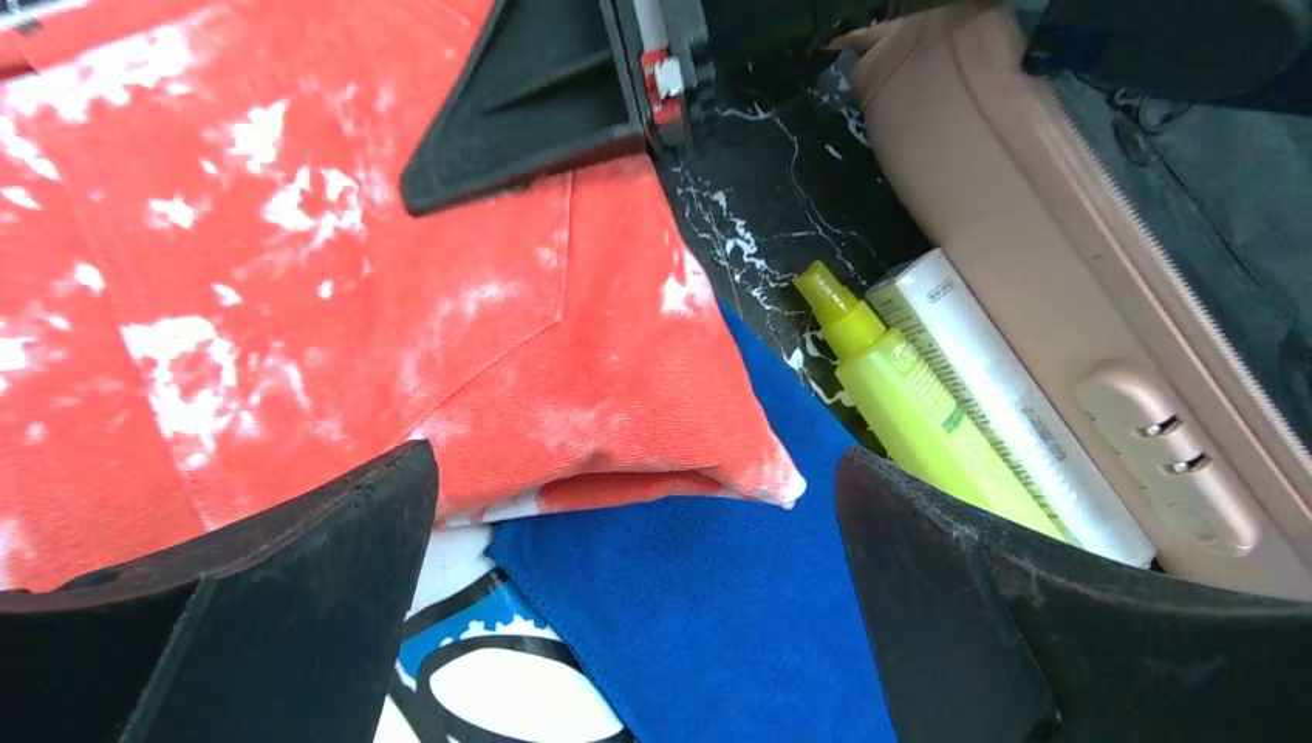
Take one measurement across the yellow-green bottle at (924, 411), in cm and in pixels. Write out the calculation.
Actual size ≈ 3.4 cm
Opposite edges: (884, 445), (949, 392)
Apparent size = √((949 - 884)² + (445 - 392)²) = 84 px
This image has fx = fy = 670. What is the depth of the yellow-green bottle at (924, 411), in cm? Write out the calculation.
Depth = focal length × actual size / apparent size = 670 × 3.4 / 84 = 27.1 cm
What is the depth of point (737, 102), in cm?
31.9
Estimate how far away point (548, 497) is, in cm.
20.8
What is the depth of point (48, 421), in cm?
19.1
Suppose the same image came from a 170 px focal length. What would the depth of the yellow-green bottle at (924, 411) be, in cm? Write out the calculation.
Depth = focal length × actual size / apparent size = 170 × 3.4 / 84 = 6.9 cm
